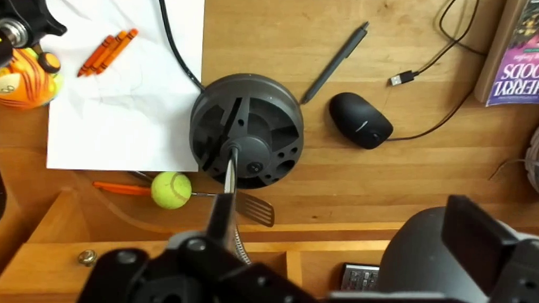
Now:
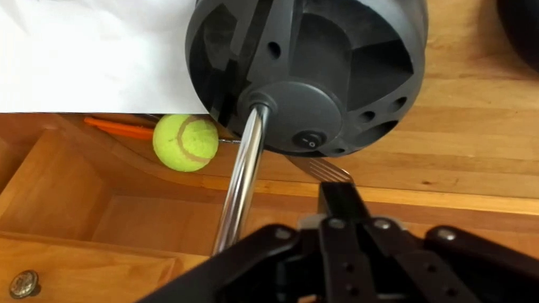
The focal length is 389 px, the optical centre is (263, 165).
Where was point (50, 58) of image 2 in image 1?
[95, 136]
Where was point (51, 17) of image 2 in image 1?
[104, 113]
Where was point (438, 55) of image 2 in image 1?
[309, 136]
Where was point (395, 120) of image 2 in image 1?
[293, 160]
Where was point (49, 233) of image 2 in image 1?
hidden
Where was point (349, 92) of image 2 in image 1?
[272, 145]
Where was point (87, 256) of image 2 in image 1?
[122, 245]
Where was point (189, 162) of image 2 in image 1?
[176, 199]
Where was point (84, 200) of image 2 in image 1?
hidden
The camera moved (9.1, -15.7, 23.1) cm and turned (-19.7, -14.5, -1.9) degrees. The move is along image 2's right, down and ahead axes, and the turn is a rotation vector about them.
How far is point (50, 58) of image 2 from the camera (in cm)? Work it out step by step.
Same point in image 1: (95, 136)
Lens distortion: small
Without the rotation = (95, 136) rotated by (19.7, 14.5, 1.9) degrees = (197, -5)
Disparity in x = 197 - 50 = 147 px
Pixels from centre = 197 - 263 = -66 px
Depth = (focal length * move right - pixels from centre * move ahead) / disparity = (389 * 9.1 - (-66) * 23.1) / 147 = (3539.9 - (-1524.6)) / 147 = 5064.5 / 147 = 34.5 cm
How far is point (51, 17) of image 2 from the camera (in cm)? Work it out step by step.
Same point in image 1: (104, 113)
Lens distortion: small
Without the rotation = (104, 113) rotated by (19.7, 14.5, 1.9) degrees = (204, -31)
Disparity in x = 204 - 51 = 153 px
Pixels from centre = 204 - 263 = -59 px
Depth = (focal length * move right - pixels from centre * move ahead) / disparity = (389 * 9.1 - (-59) * 23.1) / 153 = (3539.9 - (-1362.9)) / 153 = 4902.8 / 153 = 32.0 cm
